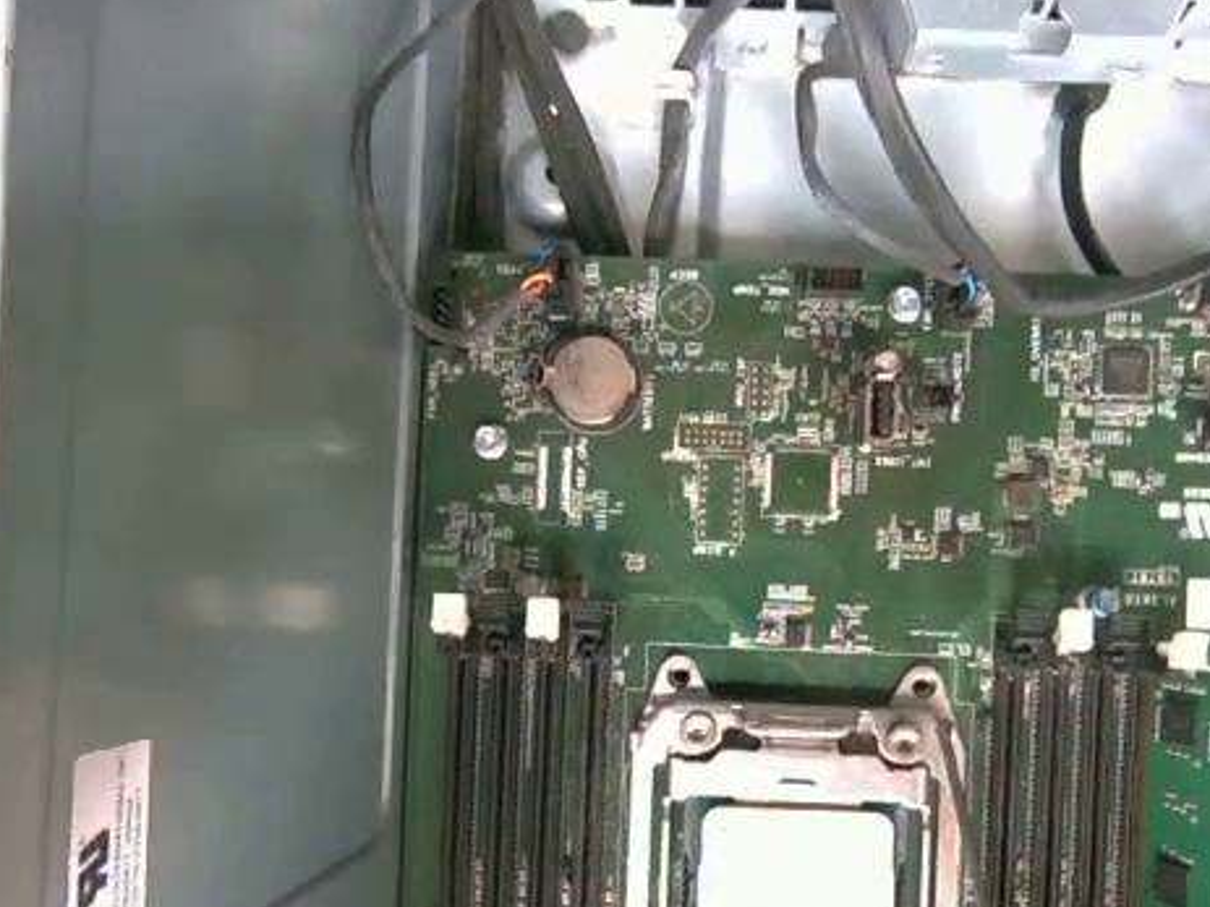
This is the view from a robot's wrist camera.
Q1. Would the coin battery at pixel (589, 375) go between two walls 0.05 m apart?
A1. Yes

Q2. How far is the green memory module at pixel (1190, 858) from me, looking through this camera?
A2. 0.214 m

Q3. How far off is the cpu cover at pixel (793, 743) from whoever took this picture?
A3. 0.233 m

